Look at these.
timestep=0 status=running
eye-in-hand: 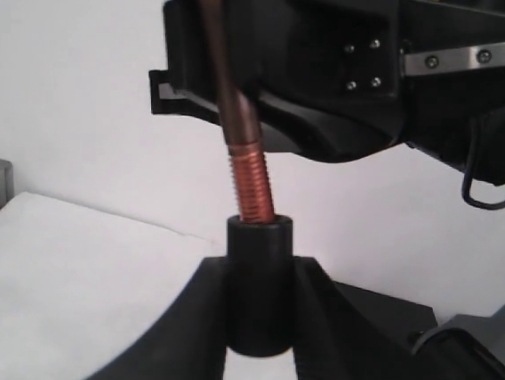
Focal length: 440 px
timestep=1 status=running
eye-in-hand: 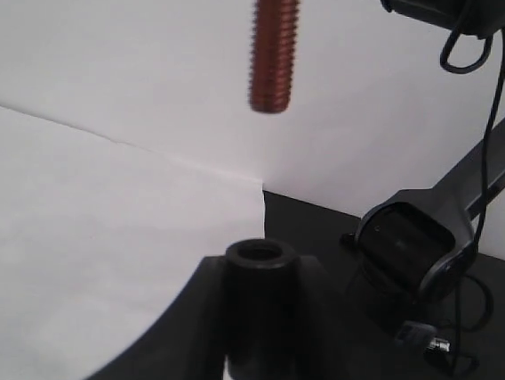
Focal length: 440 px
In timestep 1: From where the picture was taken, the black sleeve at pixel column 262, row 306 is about 4.1 inches away.
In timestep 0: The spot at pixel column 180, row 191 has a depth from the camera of 29.9 inches.
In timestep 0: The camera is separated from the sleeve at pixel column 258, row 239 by 4.2 inches.
